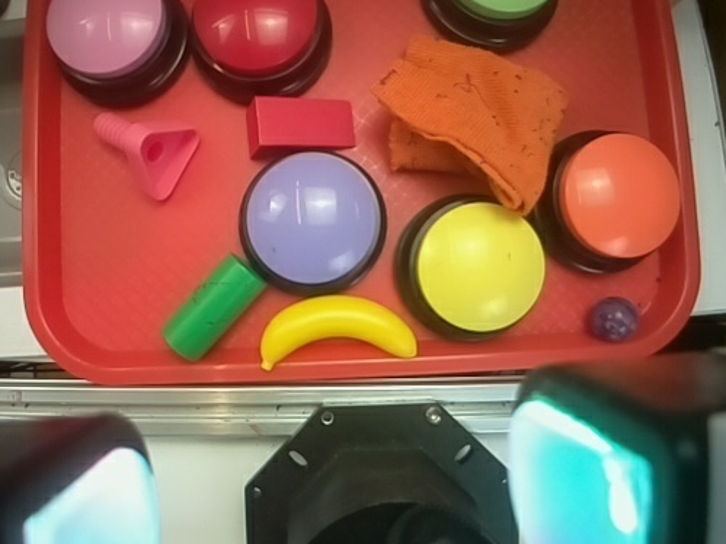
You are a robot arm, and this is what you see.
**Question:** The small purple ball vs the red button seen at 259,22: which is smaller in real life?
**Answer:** The small purple ball.

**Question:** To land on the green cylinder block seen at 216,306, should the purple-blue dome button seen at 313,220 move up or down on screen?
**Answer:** Down.

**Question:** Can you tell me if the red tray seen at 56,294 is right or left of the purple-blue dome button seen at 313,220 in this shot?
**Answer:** Left.

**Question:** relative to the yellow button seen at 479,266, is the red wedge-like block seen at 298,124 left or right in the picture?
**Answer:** Left.

